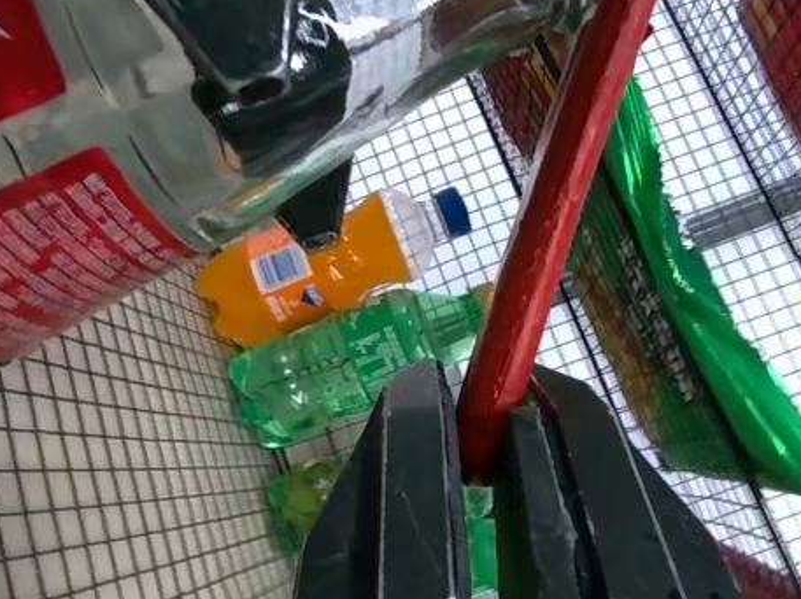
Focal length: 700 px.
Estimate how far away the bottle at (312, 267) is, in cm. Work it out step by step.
True size ≈ 16.4 cm
Edge pixels: (216, 306), (465, 206)
Apparent size = sqrt((465 - 216)^2 + (306 - 206)^2) = 268 px
Distance = focal length * true size / apparent size = 700 * 16.4 / 268 = 42.8 cm
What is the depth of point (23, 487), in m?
0.21
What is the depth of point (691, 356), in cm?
23.3
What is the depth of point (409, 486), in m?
0.07
